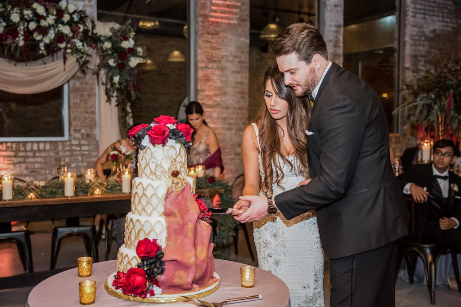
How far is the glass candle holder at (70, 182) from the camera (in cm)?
432.8
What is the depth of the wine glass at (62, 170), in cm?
482.4
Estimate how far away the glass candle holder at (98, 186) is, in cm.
460.5
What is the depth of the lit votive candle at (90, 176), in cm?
485.5
